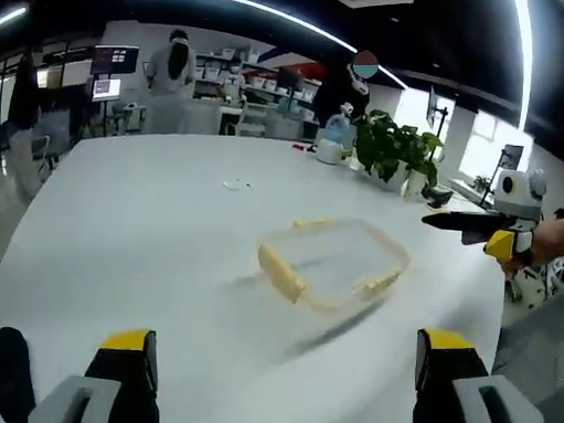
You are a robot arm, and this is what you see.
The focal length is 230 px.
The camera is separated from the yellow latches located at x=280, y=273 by 193 millimetres.
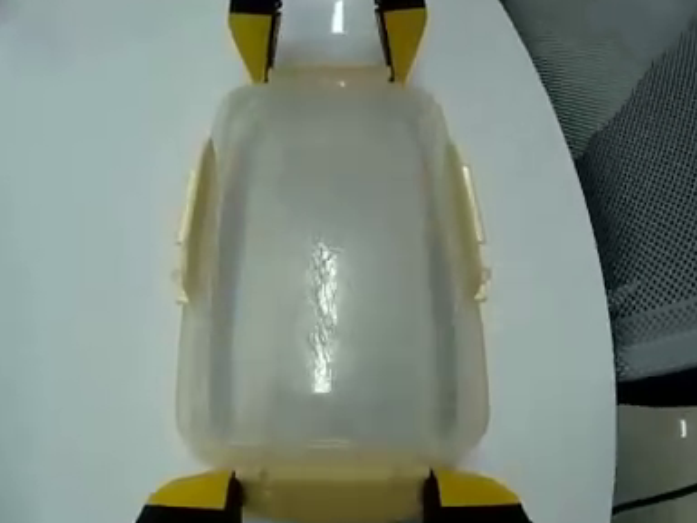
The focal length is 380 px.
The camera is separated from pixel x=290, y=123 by 186 millimetres.
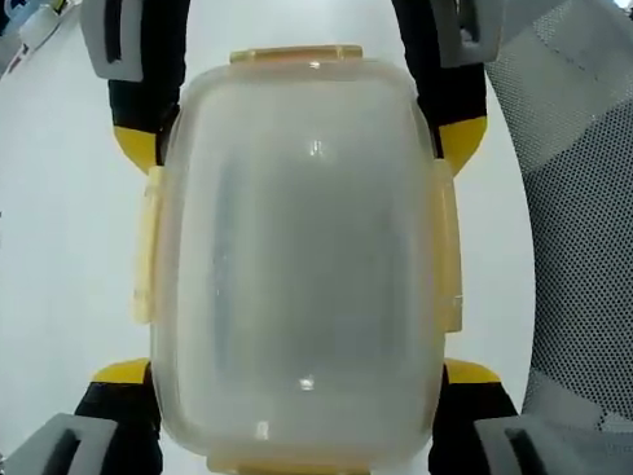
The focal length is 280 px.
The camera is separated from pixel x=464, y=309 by 153 millimetres.
